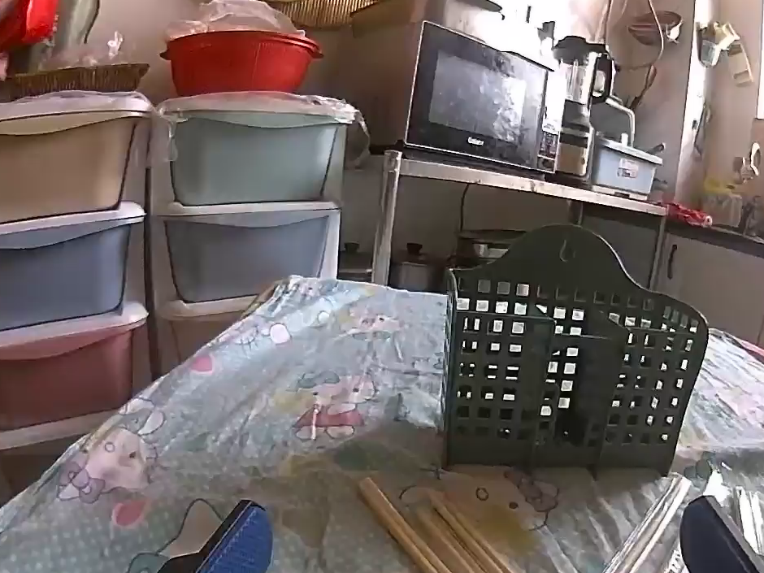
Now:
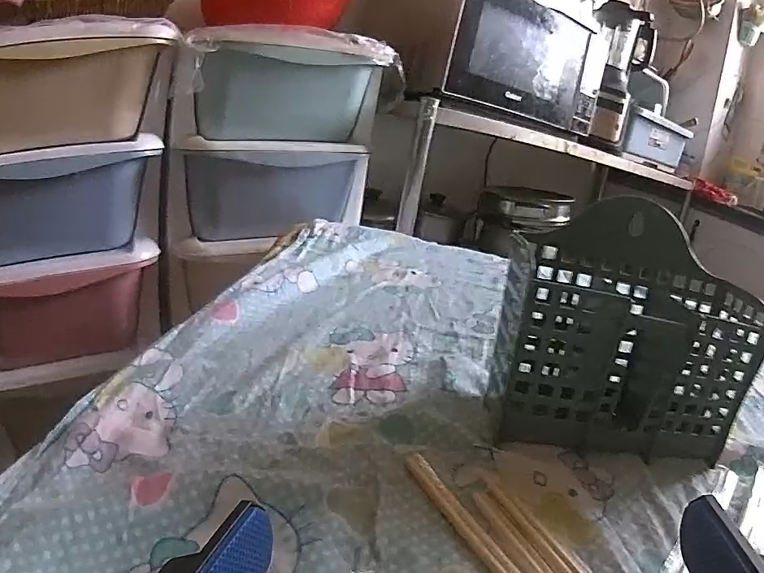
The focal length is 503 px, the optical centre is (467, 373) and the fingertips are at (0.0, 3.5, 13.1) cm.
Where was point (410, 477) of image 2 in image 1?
[360, 498]
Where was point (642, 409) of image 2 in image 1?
[585, 424]
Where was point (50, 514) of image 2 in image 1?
[43, 533]
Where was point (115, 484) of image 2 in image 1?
[101, 510]
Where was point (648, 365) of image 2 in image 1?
[590, 382]
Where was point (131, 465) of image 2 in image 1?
[116, 496]
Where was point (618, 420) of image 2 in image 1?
[562, 437]
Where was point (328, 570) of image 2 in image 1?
out of view
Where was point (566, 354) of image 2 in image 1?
[501, 378]
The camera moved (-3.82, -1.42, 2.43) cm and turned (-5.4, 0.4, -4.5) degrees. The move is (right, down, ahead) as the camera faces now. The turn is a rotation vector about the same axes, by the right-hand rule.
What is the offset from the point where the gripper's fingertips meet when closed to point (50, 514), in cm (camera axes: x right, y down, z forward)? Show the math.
Match in image 1: (43, 533)
Lens distortion: too large to triangulate
Depth ≈ 16.7 cm
Right of the camera ≈ -19.5 cm
Down from the camera ≈ 6.6 cm
Offset = (right, down, depth) − fingertips = (-19.5, 6.6, 16.7) − (0.0, 3.5, 13.1) = (-19.5, 3.1, 3.6) cm
Between the fingers? no
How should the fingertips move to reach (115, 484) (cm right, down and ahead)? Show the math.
Match in image 1: (101, 510)
Lens distortion: too large to triangulate
Depth ≈ 20.0 cm
Right of the camera ≈ -17.4 cm
Down from the camera ≈ 5.5 cm
Offset = (right, down, depth) − fingertips = (-17.4, 5.5, 20.0) − (0.0, 3.5, 13.1) = (-17.4, 2.0, 6.9) cm
Between the fingers? no
